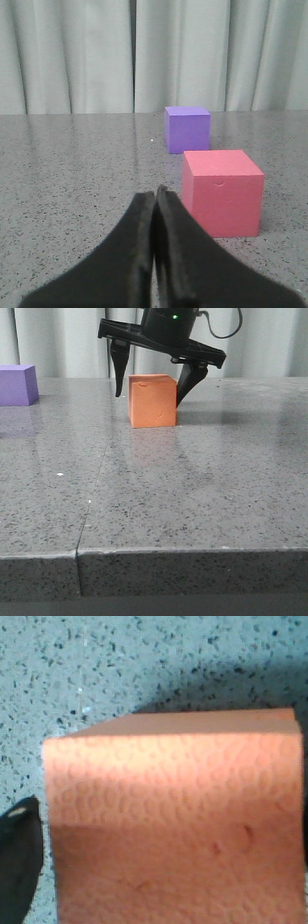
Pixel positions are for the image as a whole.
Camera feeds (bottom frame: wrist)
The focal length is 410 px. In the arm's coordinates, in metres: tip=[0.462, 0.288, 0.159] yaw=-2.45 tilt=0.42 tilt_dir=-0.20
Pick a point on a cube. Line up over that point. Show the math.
Cube: at (175, 814)
Where the gripper would land: (181, 825)
Gap right in the picture ≈ 0.005 m
Gap up in the picture ≈ 0.011 m
Picture right, in the arm's axes = (cos(yaw), sin(yaw)) = (cos(-2.45), sin(-2.45)) = (-0.770, -0.638)
Picture up, in the arm's axes = (-sin(yaw), cos(yaw)) = (0.638, -0.770)
Move = gap right · picture right + gap up · picture up = 0.005 · (-0.770, -0.638) + 0.011 · (0.638, -0.770) = (0.003, -0.012) m
Goal = tip + move = (0.462, 0.288) + (0.003, -0.012) = (0.465, 0.276) m
Distance to move = √(0.003² + (-0.012)²) = 0.012 m
Lined up before the move (within 0.02 m)? 0.012 < 0.02, so yes
